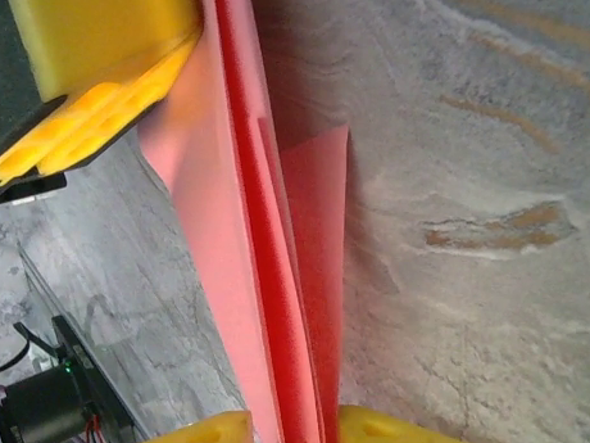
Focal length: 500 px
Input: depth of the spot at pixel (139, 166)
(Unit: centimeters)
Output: 18.8 cm
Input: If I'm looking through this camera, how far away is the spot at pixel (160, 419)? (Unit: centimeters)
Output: 27.3 cm
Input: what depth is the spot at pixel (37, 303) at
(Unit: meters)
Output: 0.656 m
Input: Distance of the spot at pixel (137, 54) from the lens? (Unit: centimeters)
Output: 9.0 cm
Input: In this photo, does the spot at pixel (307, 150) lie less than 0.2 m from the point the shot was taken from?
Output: yes
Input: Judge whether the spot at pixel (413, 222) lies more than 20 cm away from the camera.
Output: no
